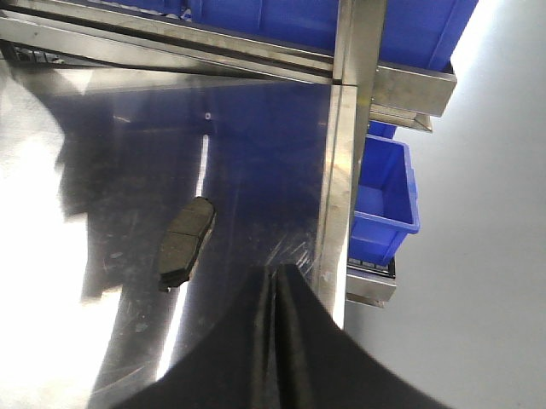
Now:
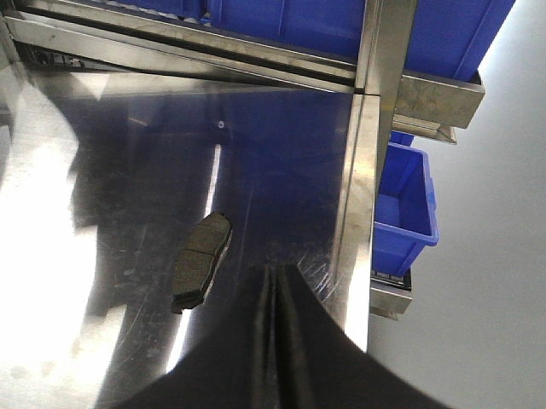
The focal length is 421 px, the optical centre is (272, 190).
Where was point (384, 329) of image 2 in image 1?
[370, 317]
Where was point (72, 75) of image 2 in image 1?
[56, 71]
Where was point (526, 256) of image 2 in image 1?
[506, 244]
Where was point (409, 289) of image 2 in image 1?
[393, 277]
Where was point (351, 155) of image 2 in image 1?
[331, 142]
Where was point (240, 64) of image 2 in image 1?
[221, 58]
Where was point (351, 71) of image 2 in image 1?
[328, 63]
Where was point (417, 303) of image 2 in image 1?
[401, 291]
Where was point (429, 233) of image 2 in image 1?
[411, 221]
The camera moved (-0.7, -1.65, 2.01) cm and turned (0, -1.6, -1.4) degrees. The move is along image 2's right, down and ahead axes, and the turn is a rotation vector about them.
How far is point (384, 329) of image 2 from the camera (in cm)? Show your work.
Match in image 1: (370, 317)
Lens distortion: small
Corrected for the turn = (370, 317) rotated by (0, 1.6, 1.4) degrees = (379, 320)
Shift in y = 320 - 329 = -9 px, too small to triangulate
Depth by eye ~ 123.0 cm
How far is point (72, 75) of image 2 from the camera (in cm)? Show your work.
Match in image 1: (56, 71)
Lens distortion: small
Corrected for the turn = (56, 71) rotated by (0, 1.6, 1.4) degrees = (74, 68)
Shift in y = 68 - 75 = -7 px, too small to triangulate
Depth by eye ~ 67.9 cm
